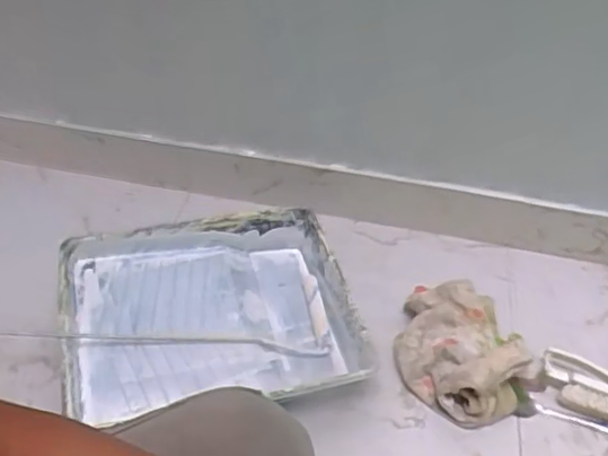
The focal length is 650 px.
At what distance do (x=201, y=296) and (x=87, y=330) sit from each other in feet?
0.485

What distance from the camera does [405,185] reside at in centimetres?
93.0

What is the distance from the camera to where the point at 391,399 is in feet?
2.549

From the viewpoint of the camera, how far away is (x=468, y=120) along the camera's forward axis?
772 millimetres

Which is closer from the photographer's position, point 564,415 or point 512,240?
point 564,415

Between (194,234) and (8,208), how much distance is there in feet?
1.131

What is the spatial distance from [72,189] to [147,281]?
0.880 feet

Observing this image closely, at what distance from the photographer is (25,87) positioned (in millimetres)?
909

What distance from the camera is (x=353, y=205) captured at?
3.195 ft

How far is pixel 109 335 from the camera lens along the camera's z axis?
756 mm

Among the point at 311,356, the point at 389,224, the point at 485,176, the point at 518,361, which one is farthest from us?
the point at 389,224

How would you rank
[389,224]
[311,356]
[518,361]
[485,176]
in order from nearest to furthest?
[518,361]
[311,356]
[485,176]
[389,224]

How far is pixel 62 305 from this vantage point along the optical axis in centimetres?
78.6

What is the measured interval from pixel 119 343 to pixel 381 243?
417mm

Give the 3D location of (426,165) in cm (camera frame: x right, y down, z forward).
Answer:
(16.8, -8.5, 88.3)

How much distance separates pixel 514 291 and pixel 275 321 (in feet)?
1.134

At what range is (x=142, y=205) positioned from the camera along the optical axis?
39.68 inches

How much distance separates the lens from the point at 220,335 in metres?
0.796

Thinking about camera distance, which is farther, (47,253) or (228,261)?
(47,253)

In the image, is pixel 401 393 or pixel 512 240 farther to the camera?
pixel 512 240

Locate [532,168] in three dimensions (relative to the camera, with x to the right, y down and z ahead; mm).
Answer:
(306, -79, 866)

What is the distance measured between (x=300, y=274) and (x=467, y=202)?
265 millimetres

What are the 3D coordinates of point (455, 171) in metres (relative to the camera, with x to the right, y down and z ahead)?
(0.207, -0.078, 0.888)
